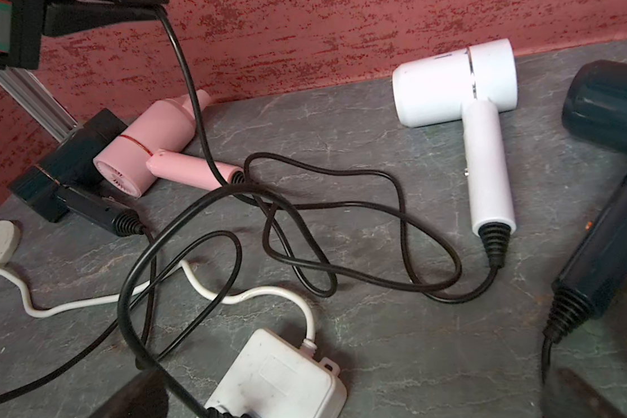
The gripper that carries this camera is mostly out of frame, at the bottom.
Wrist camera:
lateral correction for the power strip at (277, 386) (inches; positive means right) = -2.1
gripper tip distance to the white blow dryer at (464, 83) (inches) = 12.7
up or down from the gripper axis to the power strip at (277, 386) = down
